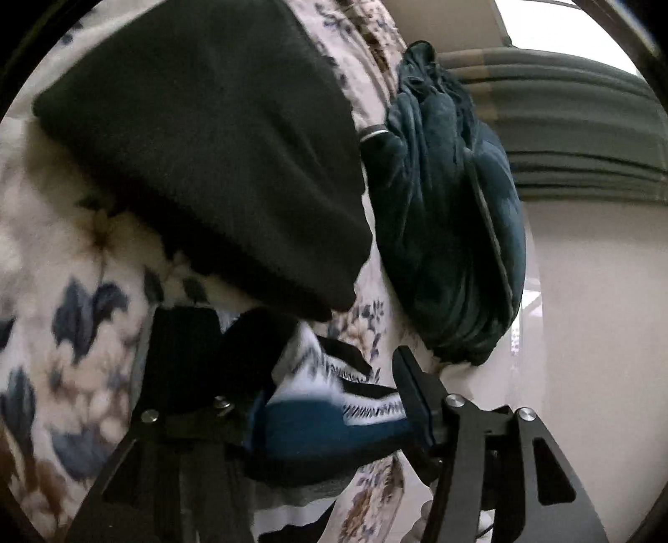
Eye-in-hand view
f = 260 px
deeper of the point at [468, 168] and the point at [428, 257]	the point at [428, 257]
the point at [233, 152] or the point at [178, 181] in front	the point at [178, 181]
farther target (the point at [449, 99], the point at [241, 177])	the point at [449, 99]
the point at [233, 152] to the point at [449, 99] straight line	55.0 centimeters
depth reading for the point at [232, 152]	12.7 centimeters
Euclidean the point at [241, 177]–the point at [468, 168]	33.7 centimeters
